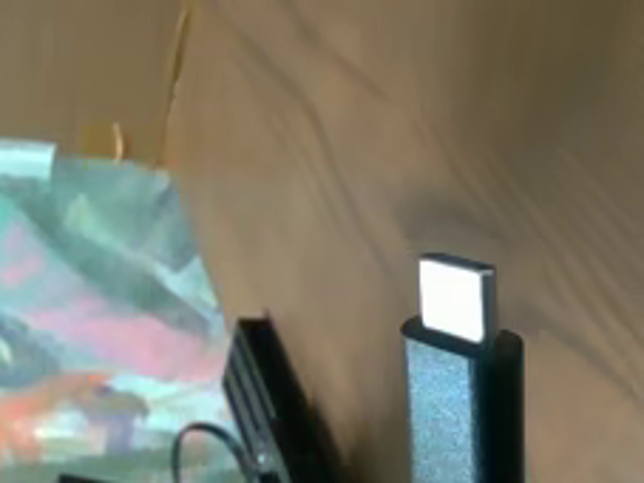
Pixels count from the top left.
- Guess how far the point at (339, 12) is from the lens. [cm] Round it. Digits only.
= 57
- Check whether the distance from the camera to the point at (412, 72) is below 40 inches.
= Yes.
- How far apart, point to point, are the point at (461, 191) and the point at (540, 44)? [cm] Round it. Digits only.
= 8
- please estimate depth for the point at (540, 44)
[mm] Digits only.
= 371
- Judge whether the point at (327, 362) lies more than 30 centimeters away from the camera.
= Yes.
